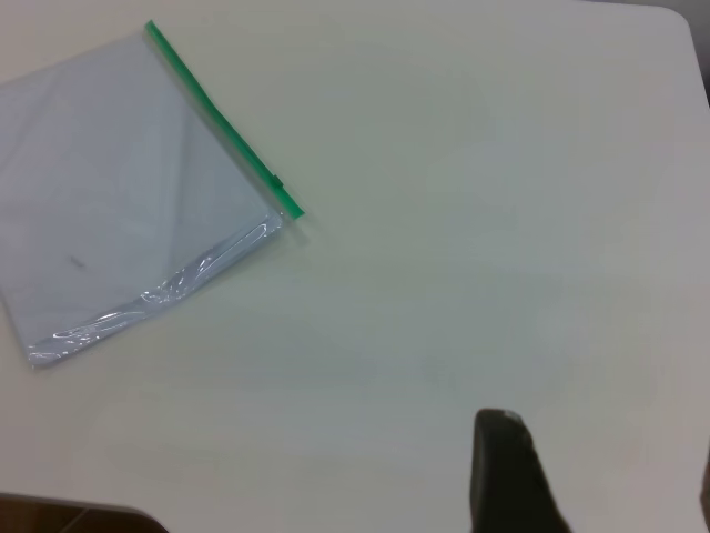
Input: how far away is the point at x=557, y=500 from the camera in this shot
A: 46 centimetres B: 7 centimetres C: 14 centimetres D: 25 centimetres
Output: A
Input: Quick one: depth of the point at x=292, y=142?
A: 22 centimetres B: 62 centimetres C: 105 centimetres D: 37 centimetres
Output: B
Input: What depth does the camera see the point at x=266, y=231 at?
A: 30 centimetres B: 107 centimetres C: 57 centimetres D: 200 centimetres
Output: C
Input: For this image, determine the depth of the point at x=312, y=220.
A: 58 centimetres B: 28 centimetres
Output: A
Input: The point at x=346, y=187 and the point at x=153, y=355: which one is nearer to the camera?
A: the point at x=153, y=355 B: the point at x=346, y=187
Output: A
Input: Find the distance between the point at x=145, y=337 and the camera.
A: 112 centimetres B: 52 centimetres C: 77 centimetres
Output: B
